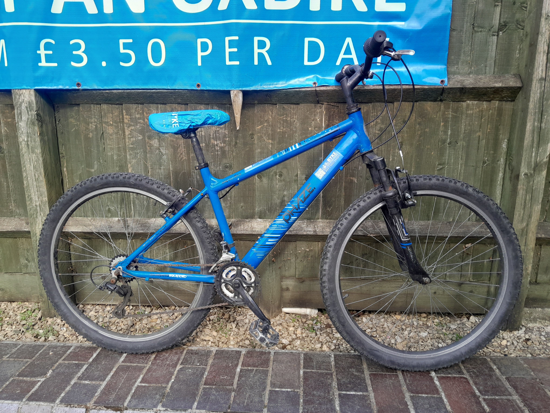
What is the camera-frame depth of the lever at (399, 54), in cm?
115.4
